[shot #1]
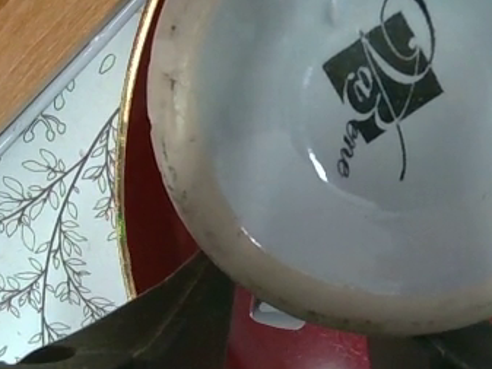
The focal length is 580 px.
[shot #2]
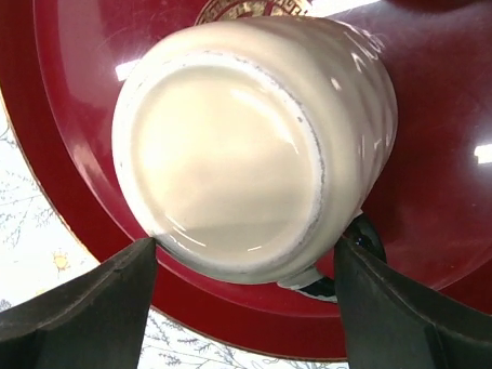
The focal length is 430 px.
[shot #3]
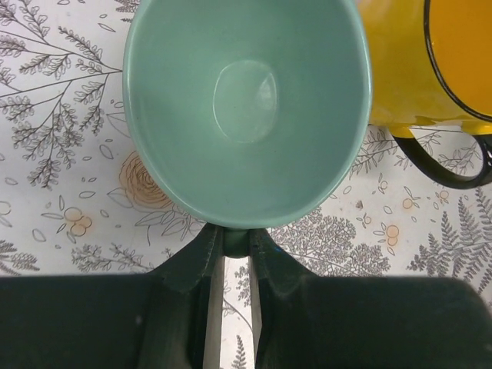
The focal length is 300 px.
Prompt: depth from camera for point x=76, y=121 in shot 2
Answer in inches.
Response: 10.2

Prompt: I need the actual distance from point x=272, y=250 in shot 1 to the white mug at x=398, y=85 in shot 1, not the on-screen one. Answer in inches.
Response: 1.1

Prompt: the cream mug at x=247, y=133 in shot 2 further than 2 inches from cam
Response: Yes

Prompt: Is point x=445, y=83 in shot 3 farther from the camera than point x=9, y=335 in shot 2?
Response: Yes

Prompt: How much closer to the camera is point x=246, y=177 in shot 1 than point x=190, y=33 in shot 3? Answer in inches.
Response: 1.6

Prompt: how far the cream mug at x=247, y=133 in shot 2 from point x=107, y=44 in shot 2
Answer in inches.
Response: 6.0

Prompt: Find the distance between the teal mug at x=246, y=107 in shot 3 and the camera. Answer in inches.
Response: 6.2

